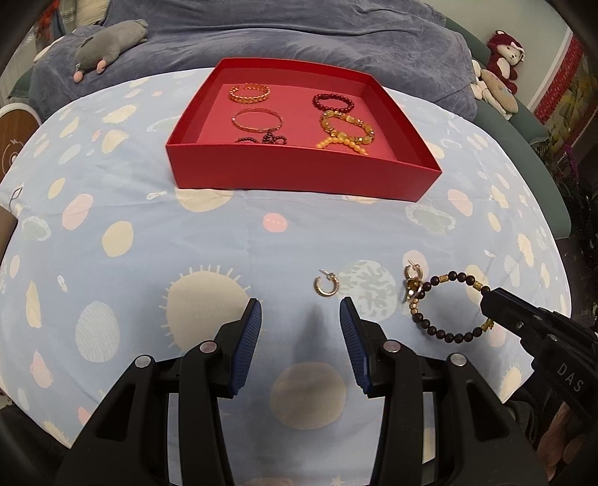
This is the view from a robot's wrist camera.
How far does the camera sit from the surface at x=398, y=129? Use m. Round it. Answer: 0.24
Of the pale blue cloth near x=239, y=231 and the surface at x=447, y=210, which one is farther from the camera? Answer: surface at x=447, y=210
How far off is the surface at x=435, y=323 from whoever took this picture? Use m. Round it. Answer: 0.16
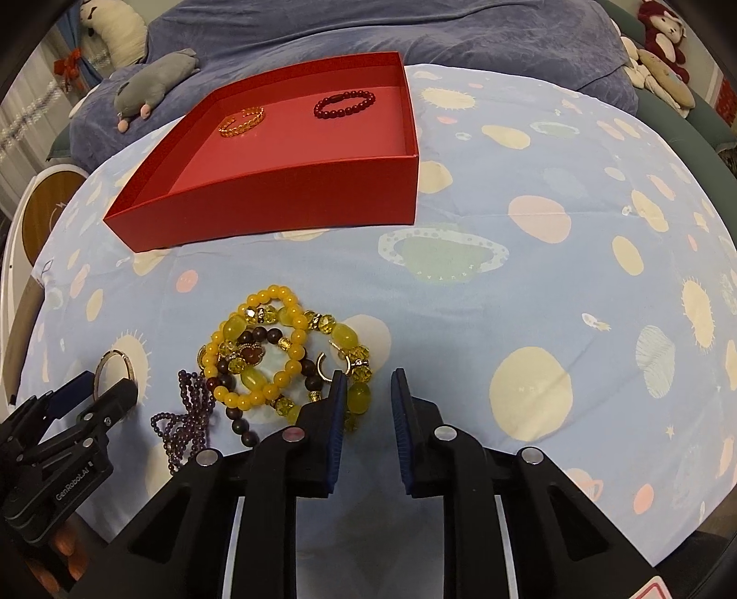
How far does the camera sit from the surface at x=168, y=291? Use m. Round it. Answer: 0.16
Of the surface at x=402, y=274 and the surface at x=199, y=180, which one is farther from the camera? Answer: surface at x=199, y=180
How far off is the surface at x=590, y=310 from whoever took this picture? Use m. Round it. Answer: 0.13
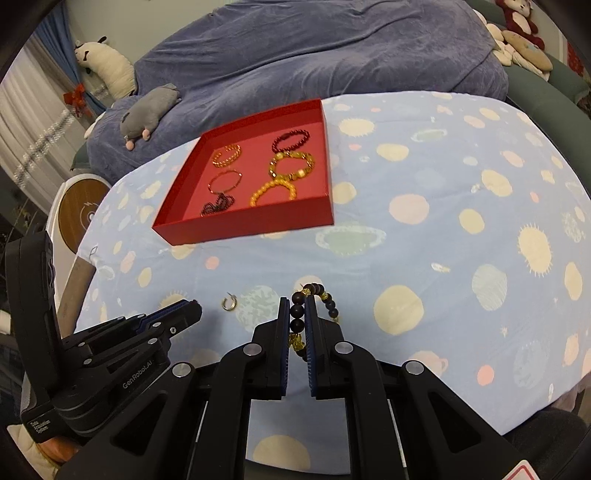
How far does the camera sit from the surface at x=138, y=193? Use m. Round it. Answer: 0.46
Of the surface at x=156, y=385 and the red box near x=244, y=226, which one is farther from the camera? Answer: red box near x=244, y=226
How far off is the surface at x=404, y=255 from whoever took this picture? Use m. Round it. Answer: 0.21
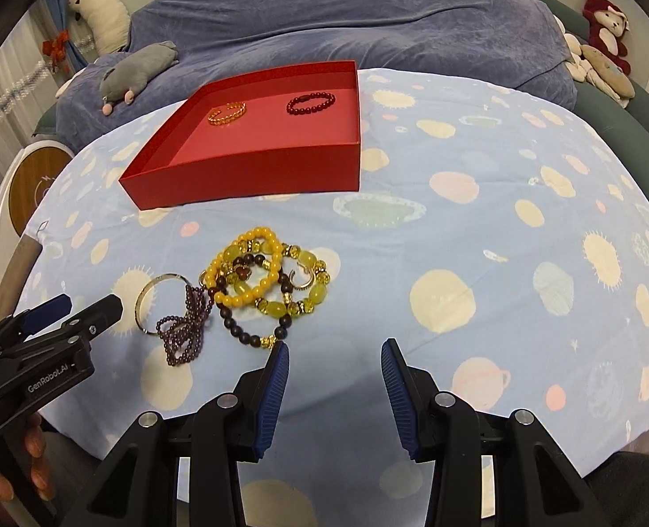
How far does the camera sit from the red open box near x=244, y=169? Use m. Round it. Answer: 0.21
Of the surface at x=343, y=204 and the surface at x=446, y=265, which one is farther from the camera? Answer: surface at x=343, y=204
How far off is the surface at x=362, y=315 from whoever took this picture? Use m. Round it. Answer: 0.17
